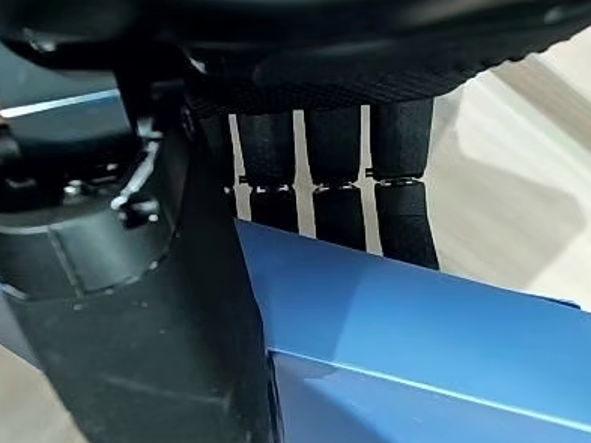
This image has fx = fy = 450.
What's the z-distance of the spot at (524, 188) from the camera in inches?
The spot at (524, 188) sits about 8.0 in away.
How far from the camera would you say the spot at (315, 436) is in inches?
It's about 4.7 in away.
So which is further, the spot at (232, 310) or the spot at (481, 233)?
The spot at (481, 233) is further.
